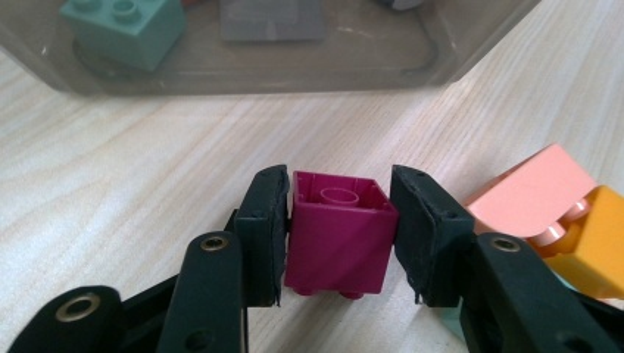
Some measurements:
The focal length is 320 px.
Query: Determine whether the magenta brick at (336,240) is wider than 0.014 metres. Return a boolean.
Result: True
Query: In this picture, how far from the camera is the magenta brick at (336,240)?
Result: 0.085 metres, roughly.
